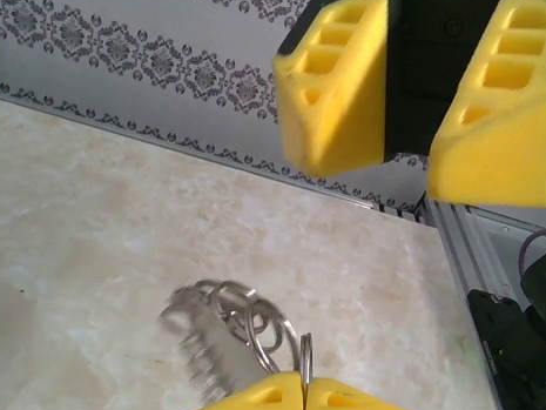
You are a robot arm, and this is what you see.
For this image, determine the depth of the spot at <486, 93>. 0.104 m
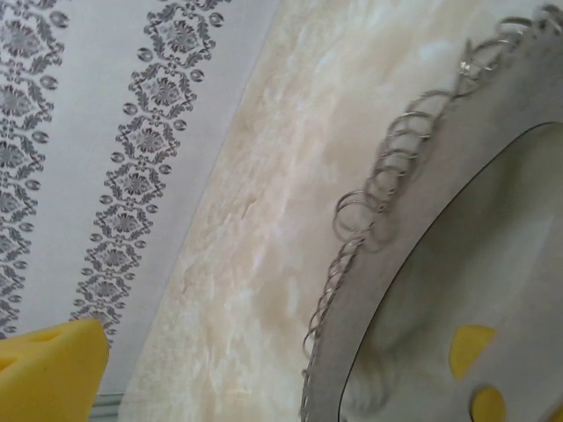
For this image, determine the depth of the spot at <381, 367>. 0.157 m
